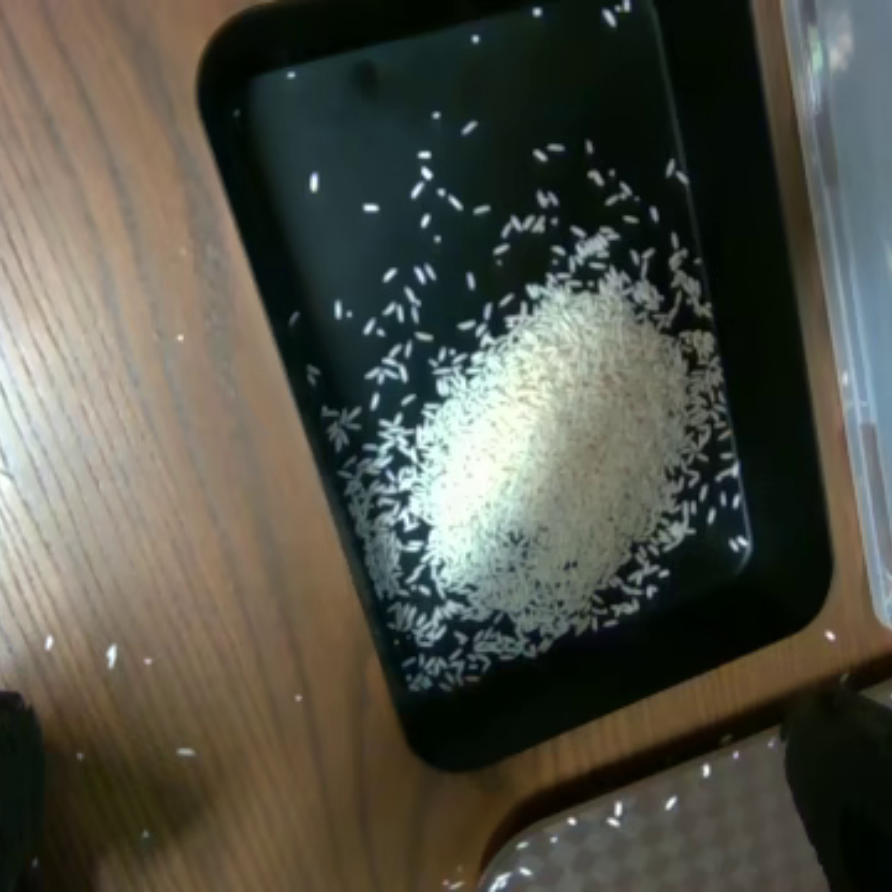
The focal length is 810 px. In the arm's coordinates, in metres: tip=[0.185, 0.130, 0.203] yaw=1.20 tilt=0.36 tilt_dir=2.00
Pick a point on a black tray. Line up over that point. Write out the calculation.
Black tray: pixel (333, 75)
Spot straight below the gripper: (257, 426)
Offset right in the picture ≈ 0.029 m
Offset up in the picture ≈ 0.124 m
Picture right, in the arm's axes = (cos(yaw), sin(yaw)) = (cos(1.20), sin(1.20)) = (0.362, 0.932)
Picture up, in the arm's axes = (-sin(yaw), cos(yaw)) = (-0.932, 0.362)
Move = offset right × picture right + offset up × picture up = 0.029 × (0.362, 0.932) + 0.124 × (-0.932, 0.362) = (-0.105, 0.072) m
Goal = tip + move = (0.185, 0.130) + (-0.105, 0.072) = (0.080, 0.202) m
Distance to move = √((-0.105)² + 0.072²) = 0.127 m
Already lined up (within 0.02 m)? 0.127 ≥ 0.02, so no
